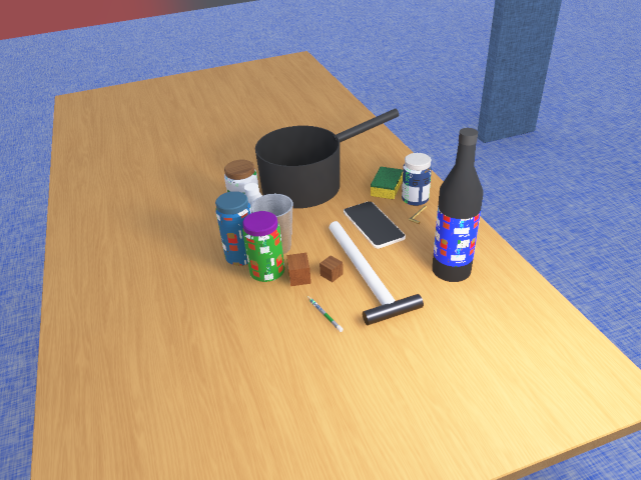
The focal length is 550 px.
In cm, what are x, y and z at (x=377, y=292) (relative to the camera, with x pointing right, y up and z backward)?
(10.5, -9.8, -102.9)

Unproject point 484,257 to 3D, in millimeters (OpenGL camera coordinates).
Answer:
(331, -35, -1123)

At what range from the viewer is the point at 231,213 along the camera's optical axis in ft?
3.465

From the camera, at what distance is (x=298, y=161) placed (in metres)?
1.435

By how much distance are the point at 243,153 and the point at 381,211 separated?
0.470 meters

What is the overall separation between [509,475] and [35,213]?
7.928ft

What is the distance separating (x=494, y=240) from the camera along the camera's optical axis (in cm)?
116.4

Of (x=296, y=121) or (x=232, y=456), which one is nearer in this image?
(x=232, y=456)

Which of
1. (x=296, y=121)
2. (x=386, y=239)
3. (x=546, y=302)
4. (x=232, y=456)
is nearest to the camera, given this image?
(x=232, y=456)

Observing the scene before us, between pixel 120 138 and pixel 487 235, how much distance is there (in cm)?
108.7

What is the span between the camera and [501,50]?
100.32 inches

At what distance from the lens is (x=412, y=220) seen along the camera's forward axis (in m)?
1.228

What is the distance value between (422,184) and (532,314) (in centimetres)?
38.5

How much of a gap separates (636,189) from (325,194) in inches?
70.74

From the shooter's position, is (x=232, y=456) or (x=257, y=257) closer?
(x=232, y=456)

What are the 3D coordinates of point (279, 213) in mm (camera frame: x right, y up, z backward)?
(-86, 56, -1170)

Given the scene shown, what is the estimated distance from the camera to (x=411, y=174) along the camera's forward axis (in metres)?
1.224

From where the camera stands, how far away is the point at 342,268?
1.093 meters

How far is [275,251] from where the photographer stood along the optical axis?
1.056m

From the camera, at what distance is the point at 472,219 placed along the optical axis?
983 mm

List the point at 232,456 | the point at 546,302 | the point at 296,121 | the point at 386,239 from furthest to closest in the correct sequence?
the point at 296,121 → the point at 386,239 → the point at 546,302 → the point at 232,456

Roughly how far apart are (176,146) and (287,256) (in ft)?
2.170

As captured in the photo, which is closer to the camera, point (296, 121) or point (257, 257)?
point (257, 257)
